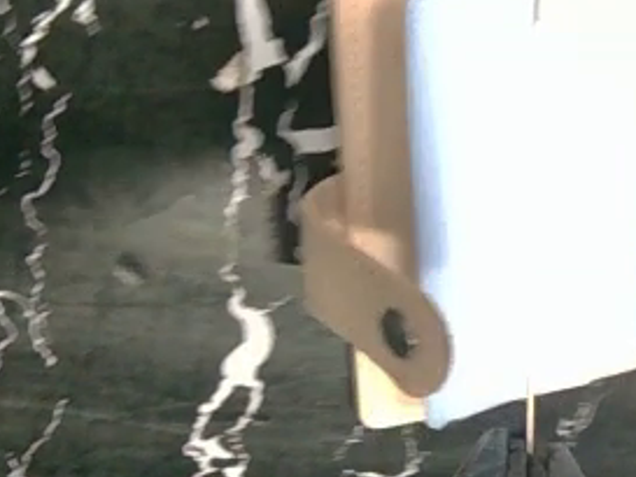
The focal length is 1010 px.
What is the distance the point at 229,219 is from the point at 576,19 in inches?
3.17

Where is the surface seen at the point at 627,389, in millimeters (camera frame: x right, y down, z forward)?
(81, 40, 255)

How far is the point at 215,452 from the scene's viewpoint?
23.1 cm

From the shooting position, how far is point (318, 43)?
0.20 meters

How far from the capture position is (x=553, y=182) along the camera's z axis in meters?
0.22

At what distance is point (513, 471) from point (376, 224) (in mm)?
95

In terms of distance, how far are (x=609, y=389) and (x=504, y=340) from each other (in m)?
0.04

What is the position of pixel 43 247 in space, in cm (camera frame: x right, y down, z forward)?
(-4.9, 0.2, 20.3)

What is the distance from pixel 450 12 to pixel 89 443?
0.12 meters

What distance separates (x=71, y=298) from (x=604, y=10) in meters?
0.12

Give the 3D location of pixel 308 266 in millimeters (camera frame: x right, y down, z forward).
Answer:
(-1, 6, 211)

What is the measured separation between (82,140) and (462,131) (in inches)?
2.82

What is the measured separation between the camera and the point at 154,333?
0.22 m

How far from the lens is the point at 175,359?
220mm

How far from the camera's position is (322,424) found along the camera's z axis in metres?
0.24

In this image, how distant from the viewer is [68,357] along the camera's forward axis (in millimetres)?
213

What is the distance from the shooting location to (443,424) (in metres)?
0.24

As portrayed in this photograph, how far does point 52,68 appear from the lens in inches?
7.51
